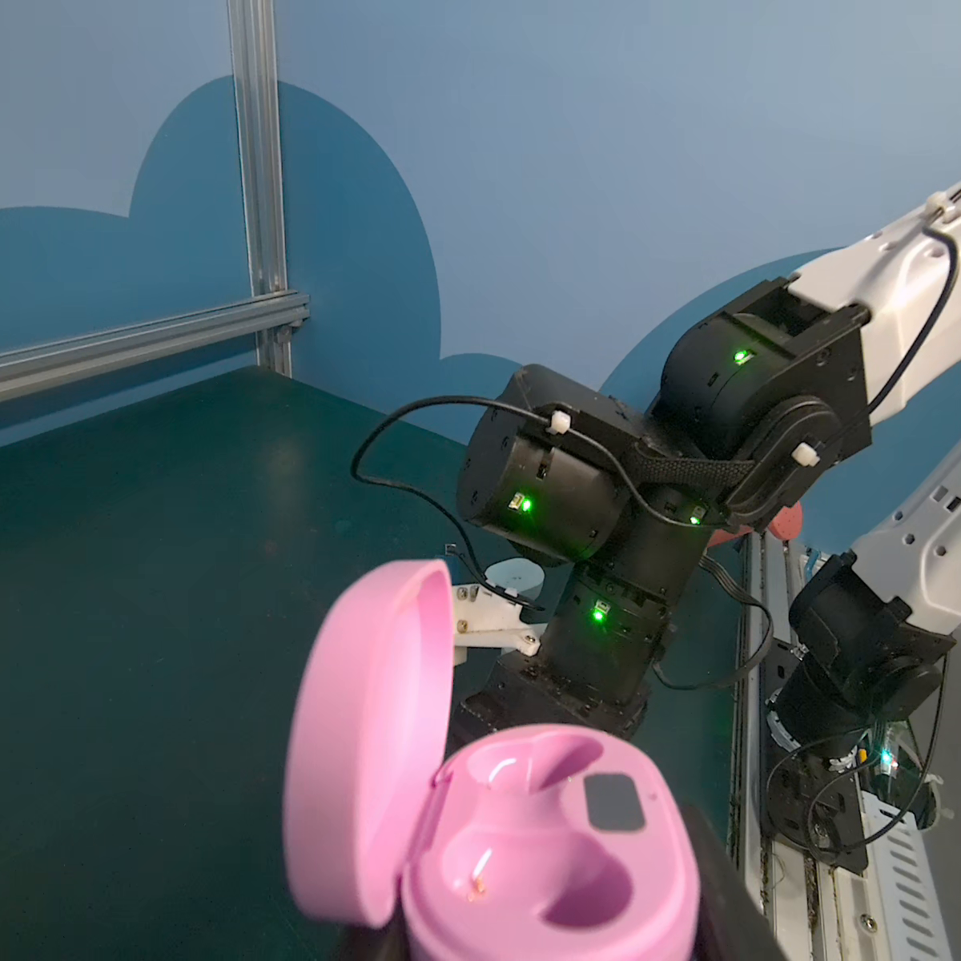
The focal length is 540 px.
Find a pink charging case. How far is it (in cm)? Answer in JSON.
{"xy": [528, 849], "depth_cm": 7.1}
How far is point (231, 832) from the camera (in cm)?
29.7
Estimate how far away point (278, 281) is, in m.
0.700
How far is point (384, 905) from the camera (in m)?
0.065
